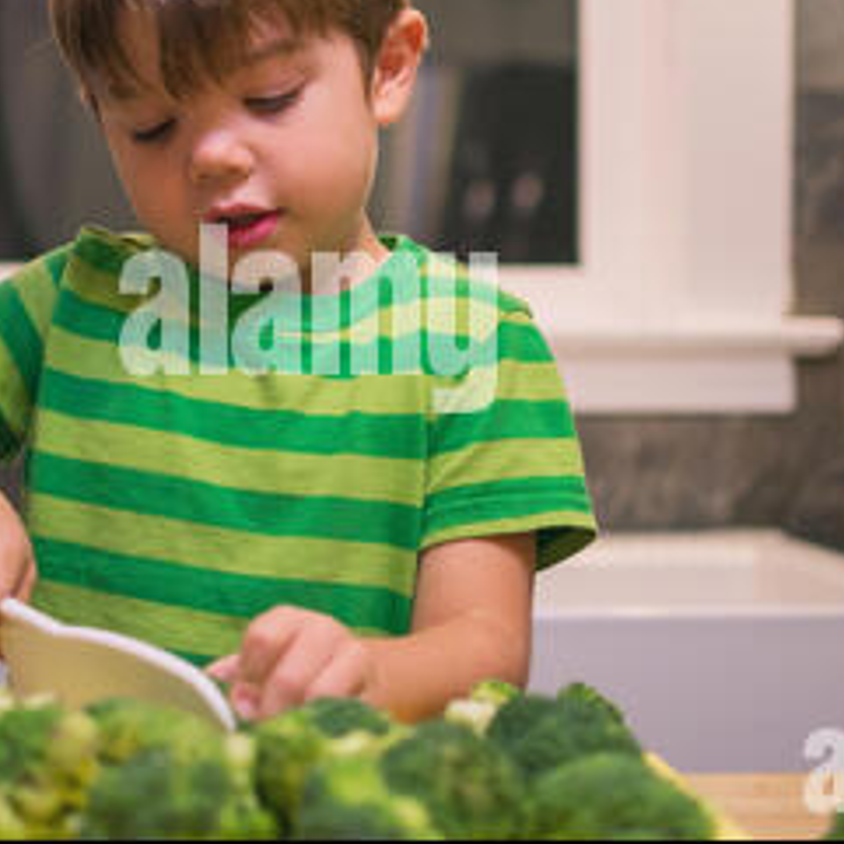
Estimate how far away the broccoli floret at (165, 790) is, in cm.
39.4
